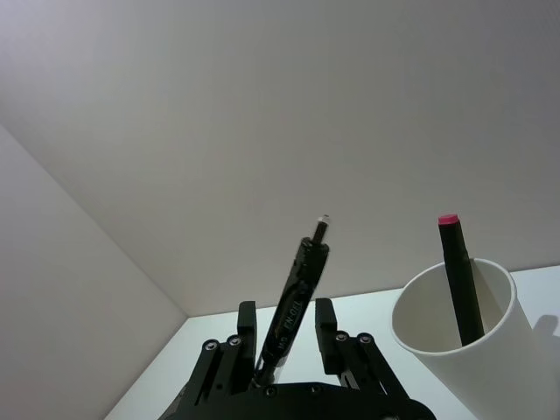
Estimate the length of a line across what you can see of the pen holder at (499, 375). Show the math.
True size ≈ 6.8 cm
Edge pixels: (431, 371), (530, 326)
Apparent size = √((530 − 431)² + (371 − 326)²) = 109 px
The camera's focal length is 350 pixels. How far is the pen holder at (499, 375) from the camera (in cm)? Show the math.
Depth = focal length × true size / apparent size = 350 × 6.8 / 109 = 21.8 cm
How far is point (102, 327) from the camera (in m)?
0.745
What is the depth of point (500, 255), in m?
0.365
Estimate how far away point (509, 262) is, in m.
0.366
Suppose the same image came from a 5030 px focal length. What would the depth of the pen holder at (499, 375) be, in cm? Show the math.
Depth = focal length × true size / apparent size = 5030 × 6.8 / 109 = 313.8 cm
